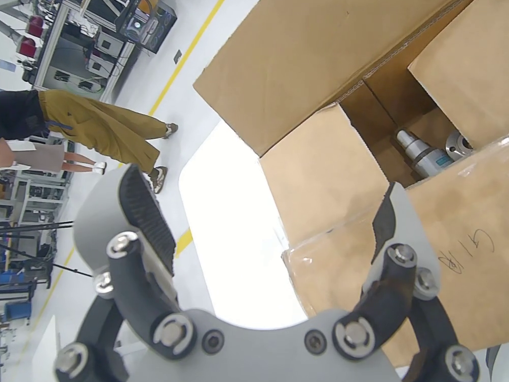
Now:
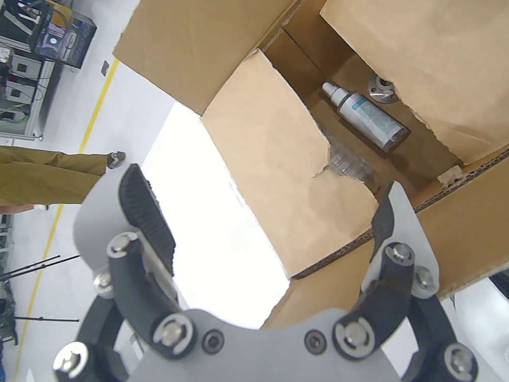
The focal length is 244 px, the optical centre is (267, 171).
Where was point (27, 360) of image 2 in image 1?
[53, 305]
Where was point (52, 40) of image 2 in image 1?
[136, 24]
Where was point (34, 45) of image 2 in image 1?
[120, 26]
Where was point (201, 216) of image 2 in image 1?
[241, 214]
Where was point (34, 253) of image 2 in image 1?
hidden
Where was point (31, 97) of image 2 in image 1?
[109, 72]
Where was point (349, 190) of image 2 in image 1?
hidden
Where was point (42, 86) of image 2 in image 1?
[121, 64]
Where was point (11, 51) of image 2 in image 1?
[99, 28]
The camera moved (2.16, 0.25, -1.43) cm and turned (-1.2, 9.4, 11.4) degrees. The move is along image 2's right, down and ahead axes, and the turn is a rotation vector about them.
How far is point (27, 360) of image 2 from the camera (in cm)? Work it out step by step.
In image 1: (53, 305)
Lens distortion: too large to triangulate
Depth by eye ~ 303.9 cm
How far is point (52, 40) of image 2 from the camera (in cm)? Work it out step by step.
In image 1: (136, 24)
Lens distortion: too large to triangulate
Depth by eye ~ 211.8 cm
